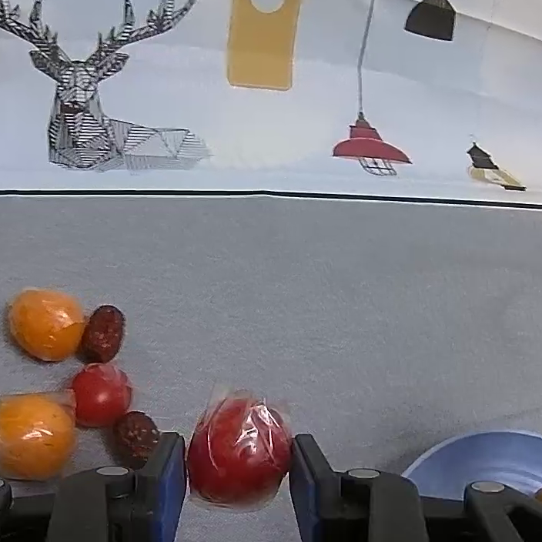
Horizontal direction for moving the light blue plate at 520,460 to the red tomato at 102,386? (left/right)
left

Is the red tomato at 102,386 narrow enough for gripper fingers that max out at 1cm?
no

